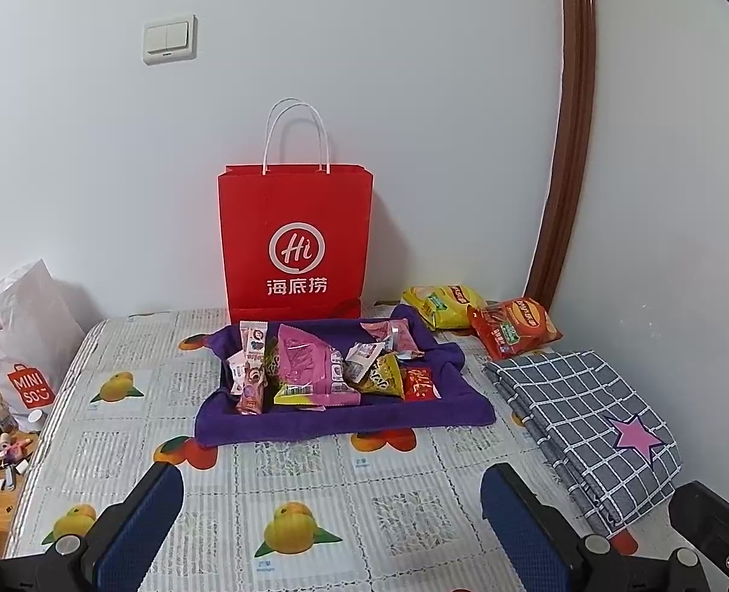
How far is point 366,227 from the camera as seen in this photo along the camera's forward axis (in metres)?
0.58

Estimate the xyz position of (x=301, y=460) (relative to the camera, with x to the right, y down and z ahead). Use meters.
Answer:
(-0.071, 0.188, 0.392)

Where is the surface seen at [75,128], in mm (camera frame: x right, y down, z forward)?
(-482, -325, 454)

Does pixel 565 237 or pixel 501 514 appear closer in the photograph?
pixel 501 514

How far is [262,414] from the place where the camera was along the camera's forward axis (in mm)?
405

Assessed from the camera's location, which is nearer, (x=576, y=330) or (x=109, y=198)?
(x=109, y=198)

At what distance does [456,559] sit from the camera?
0.29 meters

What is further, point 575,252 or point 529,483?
point 575,252

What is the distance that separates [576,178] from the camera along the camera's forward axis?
0.72 metres

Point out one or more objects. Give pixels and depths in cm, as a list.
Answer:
- orange chip bag [513, 326]: 64.3 cm
- red paper bag [296, 244]: 55.5 cm
- fruit-print cover [308, 546]: 29.4 cm
- pink bag [305, 362]: 44.9 cm
- folded checked cloth [585, 419]: 46.9 cm
- purple cloth tray [339, 416]: 42.6 cm

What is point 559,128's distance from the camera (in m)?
0.70

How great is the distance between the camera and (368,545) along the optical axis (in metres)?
0.30

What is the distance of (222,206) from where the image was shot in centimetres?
50.0

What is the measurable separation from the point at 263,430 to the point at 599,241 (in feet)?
2.47

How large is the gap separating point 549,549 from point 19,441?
87.4 centimetres

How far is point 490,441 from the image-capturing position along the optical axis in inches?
17.71

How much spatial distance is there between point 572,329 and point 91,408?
3.161 feet

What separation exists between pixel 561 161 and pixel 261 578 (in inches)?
36.07
